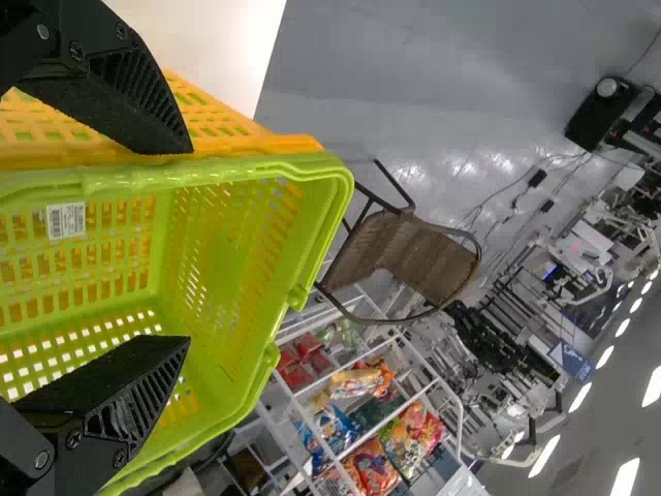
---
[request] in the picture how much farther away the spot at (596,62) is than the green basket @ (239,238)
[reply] 2.65 meters
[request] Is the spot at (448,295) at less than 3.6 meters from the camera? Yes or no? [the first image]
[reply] yes
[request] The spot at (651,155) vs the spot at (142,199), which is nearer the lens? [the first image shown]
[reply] the spot at (142,199)
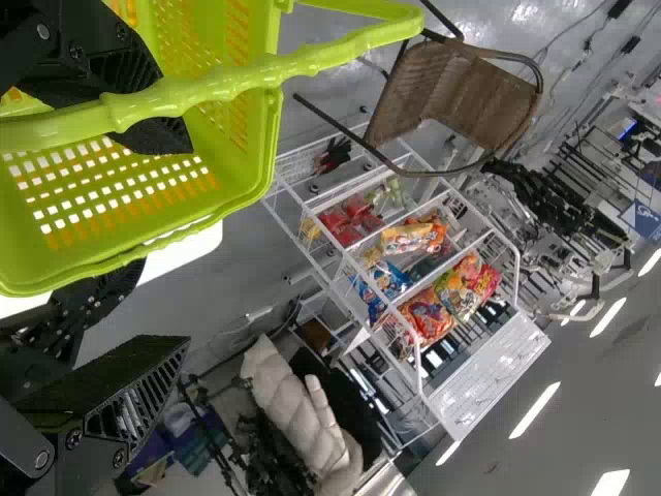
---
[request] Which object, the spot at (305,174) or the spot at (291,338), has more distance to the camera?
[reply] the spot at (291,338)
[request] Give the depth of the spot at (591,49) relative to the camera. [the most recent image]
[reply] 3.93 meters
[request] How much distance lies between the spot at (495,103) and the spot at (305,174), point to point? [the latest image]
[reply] 0.95 meters
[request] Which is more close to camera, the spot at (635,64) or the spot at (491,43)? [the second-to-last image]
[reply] the spot at (491,43)
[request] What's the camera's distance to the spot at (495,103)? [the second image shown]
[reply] 1.62 meters
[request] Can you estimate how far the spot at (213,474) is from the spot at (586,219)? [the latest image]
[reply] 4.32 meters
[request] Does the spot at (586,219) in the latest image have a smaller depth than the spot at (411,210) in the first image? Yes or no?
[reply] no
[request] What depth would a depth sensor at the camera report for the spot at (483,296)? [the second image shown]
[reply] 1.90 meters
